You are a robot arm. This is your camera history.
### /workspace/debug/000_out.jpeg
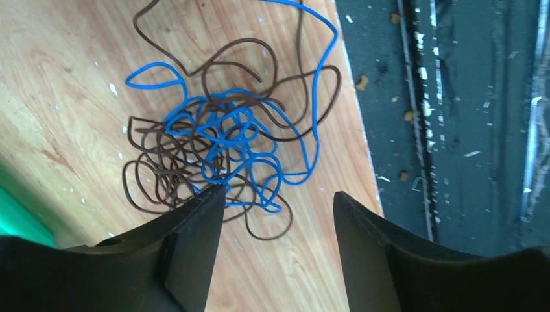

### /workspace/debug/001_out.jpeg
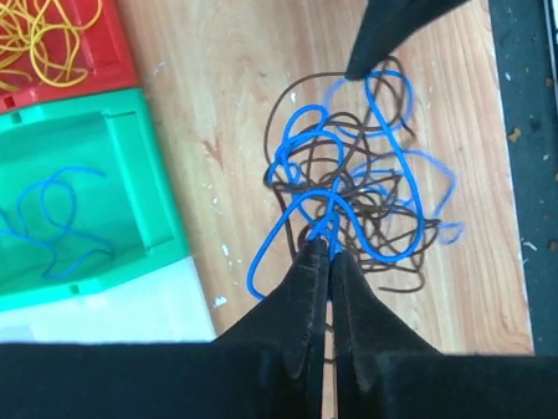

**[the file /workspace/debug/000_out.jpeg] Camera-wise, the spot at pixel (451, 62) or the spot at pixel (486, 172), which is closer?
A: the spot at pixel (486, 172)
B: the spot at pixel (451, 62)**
B

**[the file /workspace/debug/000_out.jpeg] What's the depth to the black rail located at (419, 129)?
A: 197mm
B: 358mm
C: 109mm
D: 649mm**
A

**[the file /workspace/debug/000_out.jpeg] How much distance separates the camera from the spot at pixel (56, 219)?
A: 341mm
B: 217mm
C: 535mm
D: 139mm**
B

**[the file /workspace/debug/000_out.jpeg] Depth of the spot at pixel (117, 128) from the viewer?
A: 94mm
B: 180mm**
B

